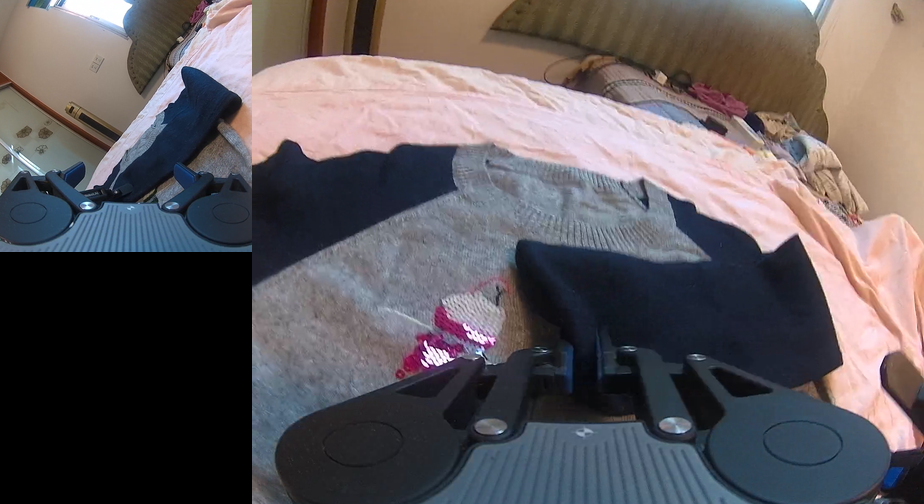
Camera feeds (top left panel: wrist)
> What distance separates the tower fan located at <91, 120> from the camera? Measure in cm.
131.4 centimeters.
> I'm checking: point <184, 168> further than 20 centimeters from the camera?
No.
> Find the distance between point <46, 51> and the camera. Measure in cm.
130.9 centimeters.
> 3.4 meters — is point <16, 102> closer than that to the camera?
Yes.
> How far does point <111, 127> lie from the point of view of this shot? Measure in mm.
1355 millimeters.
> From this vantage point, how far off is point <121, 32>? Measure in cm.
115.4 centimeters.
